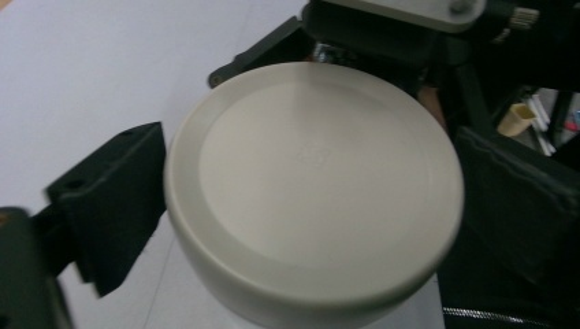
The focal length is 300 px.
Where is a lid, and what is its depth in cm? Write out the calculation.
Pixel: (311, 170)
Edges: (166, 195), (463, 195)
Size in the image = 463 - 166 = 297 px
True size ~ 7.2 cm
Distance from the camera = focal length * true size / size in the image = 300 * 7.2 / 297 = 7.3 cm
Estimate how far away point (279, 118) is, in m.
0.09
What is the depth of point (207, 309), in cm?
20.2
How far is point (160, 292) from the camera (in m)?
0.21
